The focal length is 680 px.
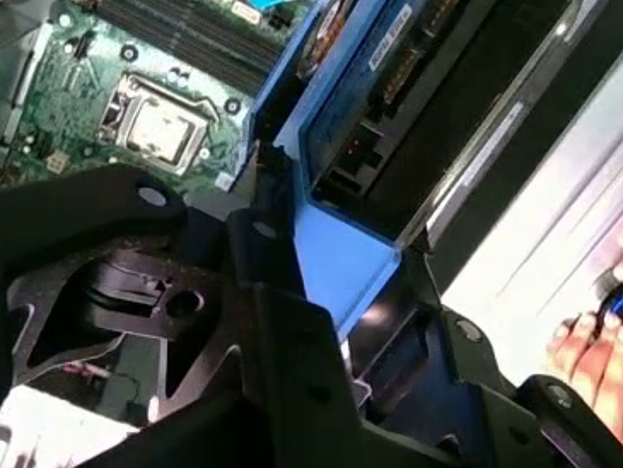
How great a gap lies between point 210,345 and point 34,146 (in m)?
0.404

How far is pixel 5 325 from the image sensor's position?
0.236ft

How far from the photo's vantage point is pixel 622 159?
0.508 meters

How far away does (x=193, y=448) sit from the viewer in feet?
0.246

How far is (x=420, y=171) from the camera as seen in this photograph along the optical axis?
142 mm

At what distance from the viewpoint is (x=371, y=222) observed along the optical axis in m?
0.144

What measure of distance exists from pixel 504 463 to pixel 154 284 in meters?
0.057

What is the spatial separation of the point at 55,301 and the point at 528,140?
10.15 inches

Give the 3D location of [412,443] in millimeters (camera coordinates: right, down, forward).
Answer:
(14, 29, 93)

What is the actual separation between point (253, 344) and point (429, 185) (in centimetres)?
6.8

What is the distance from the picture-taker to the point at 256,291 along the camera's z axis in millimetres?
95

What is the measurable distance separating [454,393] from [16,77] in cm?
41.7

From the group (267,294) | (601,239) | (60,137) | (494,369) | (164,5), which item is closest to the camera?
(267,294)

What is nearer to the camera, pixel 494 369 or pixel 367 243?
pixel 494 369

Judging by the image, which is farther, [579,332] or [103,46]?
[579,332]

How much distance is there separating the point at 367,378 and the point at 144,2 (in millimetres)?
353

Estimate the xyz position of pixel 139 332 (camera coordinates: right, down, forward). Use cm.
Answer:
(-2.8, 1.6, 10.7)

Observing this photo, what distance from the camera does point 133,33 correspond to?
427 mm

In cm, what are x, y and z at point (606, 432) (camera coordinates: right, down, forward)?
(5.1, 3.4, 11.6)

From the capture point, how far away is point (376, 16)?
14.5cm

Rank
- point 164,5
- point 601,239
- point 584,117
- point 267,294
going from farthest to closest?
1. point 601,239
2. point 584,117
3. point 164,5
4. point 267,294

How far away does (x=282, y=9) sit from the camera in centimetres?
42.5

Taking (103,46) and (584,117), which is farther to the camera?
(584,117)
